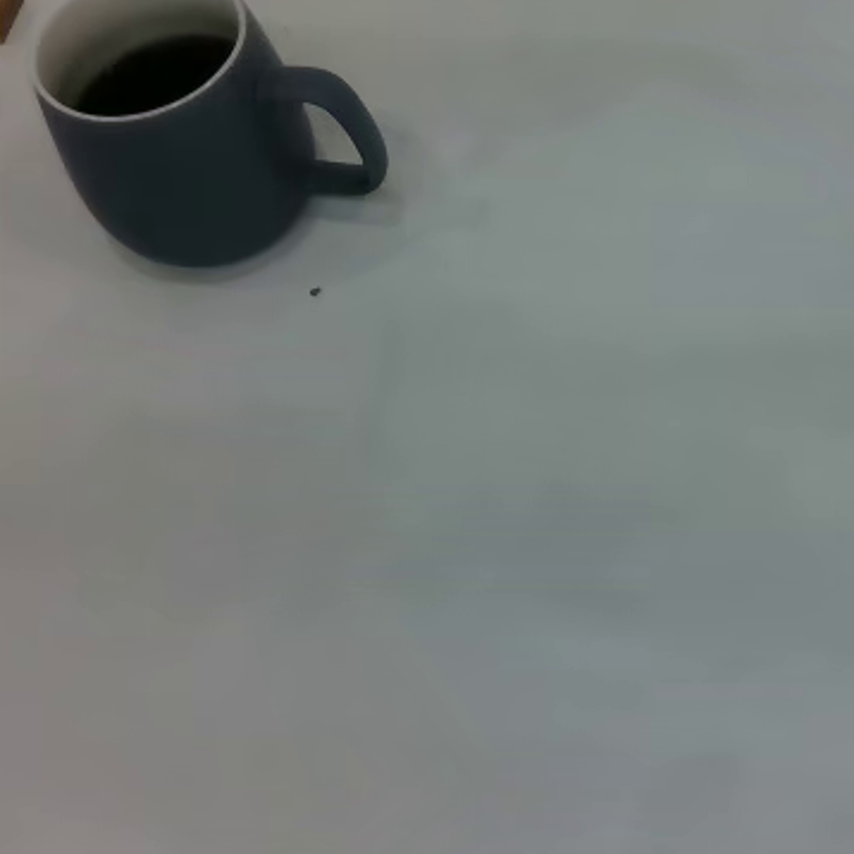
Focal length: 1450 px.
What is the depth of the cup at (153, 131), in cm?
56.6
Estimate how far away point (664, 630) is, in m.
0.517
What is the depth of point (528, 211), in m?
0.614
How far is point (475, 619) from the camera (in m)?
0.523
